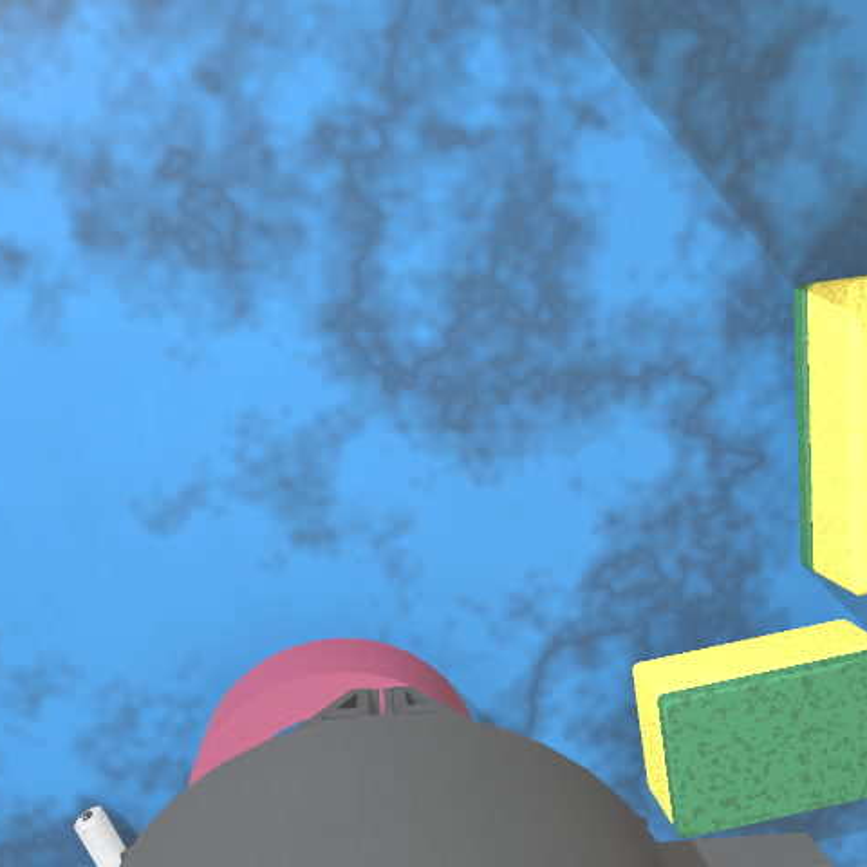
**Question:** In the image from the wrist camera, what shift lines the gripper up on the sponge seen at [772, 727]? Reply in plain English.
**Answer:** Along its own axes, the gripper should go toward the sponge seen at [772, 727] by 138 mm right and 65 mm down.

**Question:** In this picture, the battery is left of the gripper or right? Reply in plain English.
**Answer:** For alignment with the battery, the direction of travel is left.

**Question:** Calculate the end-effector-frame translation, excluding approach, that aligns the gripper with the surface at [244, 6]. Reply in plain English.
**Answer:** The lateral and vertical move bringing the gripper in line with the surface at [244, 6] is 39 mm left and 170 mm up.

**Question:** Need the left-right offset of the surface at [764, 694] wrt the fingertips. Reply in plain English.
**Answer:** Lining my fingers up with the surface at [764, 694] takes a sideways move of 134 mm right.

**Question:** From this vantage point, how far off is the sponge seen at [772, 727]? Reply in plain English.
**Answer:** The distance between the lens and the sponge seen at [772, 727] is 233 mm.

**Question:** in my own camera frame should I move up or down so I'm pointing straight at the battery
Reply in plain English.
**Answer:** To face the battery head-on, the arm should shift in its camera frame down.

